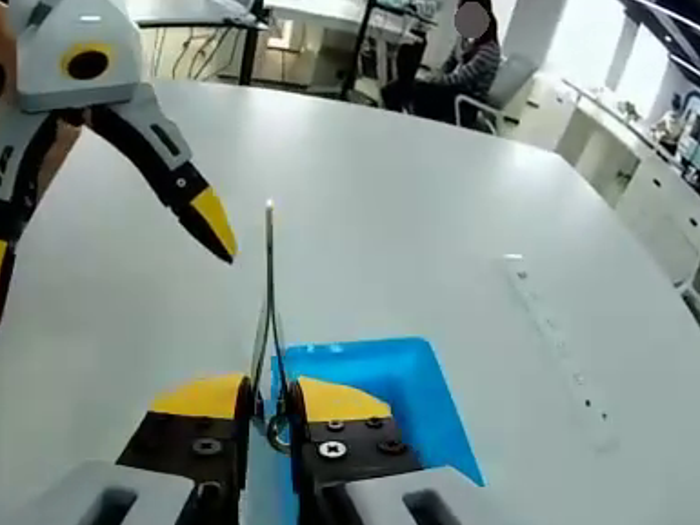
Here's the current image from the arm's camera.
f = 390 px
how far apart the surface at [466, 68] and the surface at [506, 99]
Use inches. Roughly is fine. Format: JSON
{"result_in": 11}
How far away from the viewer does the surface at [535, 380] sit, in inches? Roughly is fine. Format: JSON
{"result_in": 14}
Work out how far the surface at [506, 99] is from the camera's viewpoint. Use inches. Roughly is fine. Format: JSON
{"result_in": 74}
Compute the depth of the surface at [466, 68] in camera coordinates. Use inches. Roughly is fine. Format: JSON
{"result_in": 72}
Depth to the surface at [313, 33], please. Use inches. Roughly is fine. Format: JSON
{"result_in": 101}
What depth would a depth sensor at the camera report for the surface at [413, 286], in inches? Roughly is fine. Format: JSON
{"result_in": 16}
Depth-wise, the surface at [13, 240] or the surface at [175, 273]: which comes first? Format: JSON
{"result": "surface at [13, 240]"}
